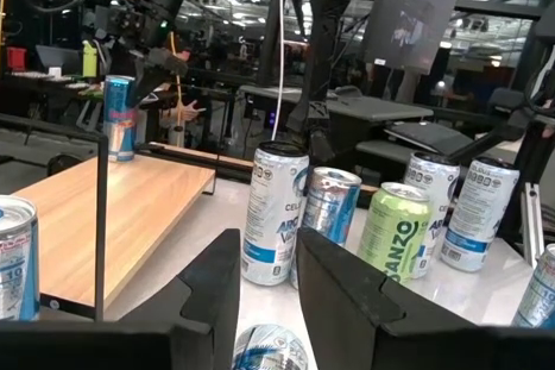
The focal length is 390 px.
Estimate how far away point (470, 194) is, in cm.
51.9
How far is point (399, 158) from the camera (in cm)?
94.6
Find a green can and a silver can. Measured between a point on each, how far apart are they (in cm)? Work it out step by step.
Green can: at (399, 206), depth ≈ 42.2 cm
Silver can: at (281, 160), depth ≈ 37.9 cm
Gap in the image plane ≈ 14.5 cm
Depth gap = 42.2 - 37.9 = 4.3 cm
Total distance = √(gap in the image plane² + depth gap²) = √(14.5² + 4.3²) = 15.1 cm
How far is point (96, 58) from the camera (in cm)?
236.9
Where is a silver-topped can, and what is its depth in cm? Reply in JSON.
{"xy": [270, 361], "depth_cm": 24.7}
